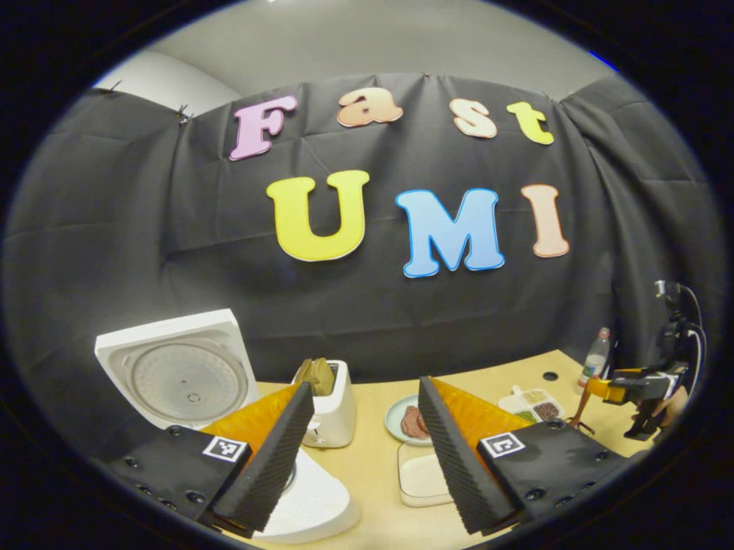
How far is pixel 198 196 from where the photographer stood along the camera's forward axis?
0.750 m

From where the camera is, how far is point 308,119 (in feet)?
2.421

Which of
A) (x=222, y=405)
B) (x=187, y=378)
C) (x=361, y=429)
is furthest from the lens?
(x=361, y=429)

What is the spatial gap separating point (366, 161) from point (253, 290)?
2.048ft

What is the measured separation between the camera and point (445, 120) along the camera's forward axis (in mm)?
659

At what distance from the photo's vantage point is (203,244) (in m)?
0.760

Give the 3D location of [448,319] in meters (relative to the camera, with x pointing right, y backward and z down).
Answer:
(0.268, -0.759, 0.165)

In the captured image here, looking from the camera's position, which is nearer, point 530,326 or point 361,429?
point 361,429

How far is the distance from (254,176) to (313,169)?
22.3 cm

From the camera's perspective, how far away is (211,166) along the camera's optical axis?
0.748 meters

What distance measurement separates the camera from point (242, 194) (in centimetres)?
75.3

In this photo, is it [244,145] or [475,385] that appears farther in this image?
[244,145]

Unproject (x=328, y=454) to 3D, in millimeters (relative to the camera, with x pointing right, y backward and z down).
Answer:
(-85, -410, 464)

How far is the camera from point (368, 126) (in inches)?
28.25

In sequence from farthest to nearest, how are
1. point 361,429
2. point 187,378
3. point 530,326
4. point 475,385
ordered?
point 530,326, point 475,385, point 361,429, point 187,378

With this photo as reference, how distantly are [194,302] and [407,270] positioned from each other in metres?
0.811

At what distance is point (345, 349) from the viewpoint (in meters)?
0.794

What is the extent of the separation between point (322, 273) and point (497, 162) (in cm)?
73.9

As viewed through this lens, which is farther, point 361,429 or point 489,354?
point 489,354

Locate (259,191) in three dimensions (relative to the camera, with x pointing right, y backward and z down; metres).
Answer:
(-0.374, -0.752, -0.335)

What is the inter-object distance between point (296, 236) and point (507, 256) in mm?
693

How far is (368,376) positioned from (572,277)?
0.876 meters

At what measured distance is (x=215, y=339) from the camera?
0.297 m
